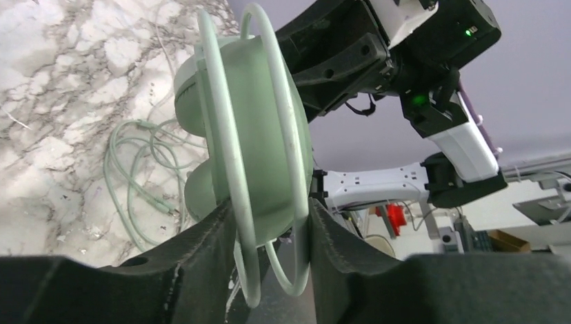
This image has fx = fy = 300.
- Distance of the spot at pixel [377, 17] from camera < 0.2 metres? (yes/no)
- No.
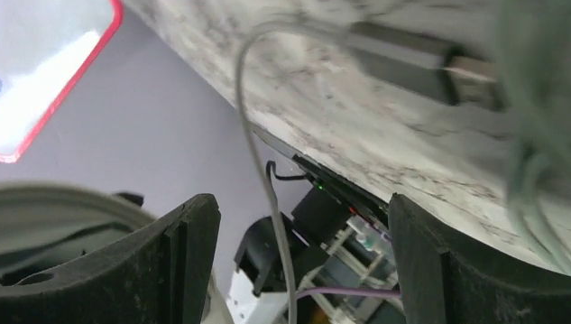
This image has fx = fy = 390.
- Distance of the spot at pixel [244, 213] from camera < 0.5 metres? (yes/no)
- No.
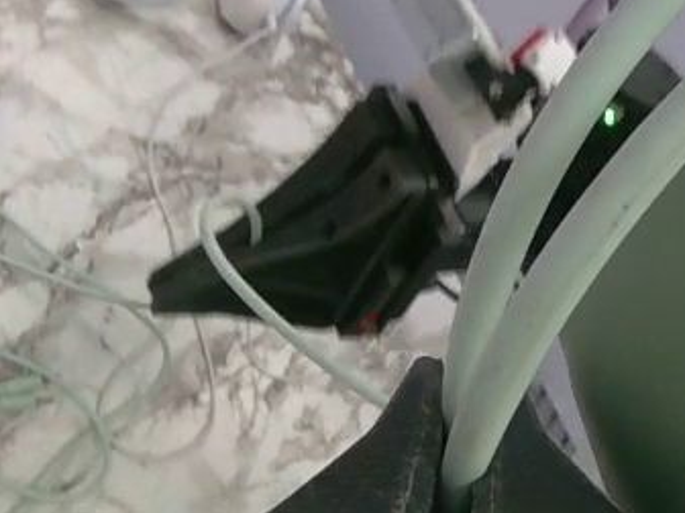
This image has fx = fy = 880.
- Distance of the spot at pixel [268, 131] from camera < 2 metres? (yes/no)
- Yes.
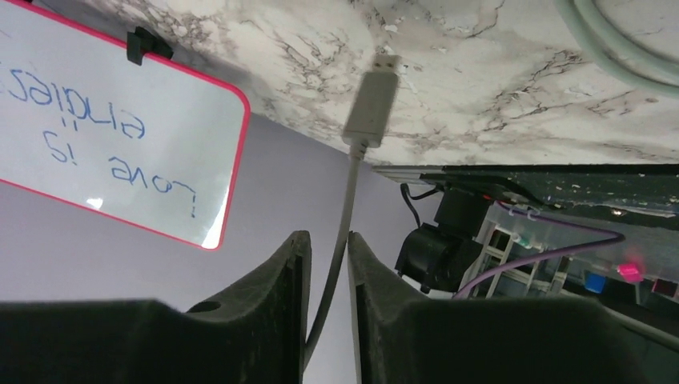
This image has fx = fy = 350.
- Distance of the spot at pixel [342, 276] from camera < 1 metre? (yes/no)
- Yes.
